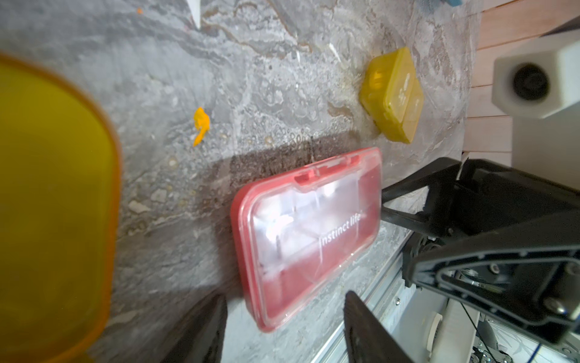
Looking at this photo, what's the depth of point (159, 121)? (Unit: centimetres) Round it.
Roughly 7 centimetres from the viewpoint.
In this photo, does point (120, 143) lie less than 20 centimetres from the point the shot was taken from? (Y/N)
Y
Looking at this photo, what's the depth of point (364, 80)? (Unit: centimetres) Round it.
Roughly 15 centimetres from the viewpoint.
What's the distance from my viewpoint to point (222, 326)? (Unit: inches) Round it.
It's roughly 3 inches from the lens.
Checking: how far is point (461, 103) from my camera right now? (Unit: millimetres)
Close to 375 millimetres.
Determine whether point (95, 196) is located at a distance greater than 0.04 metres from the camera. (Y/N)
Y
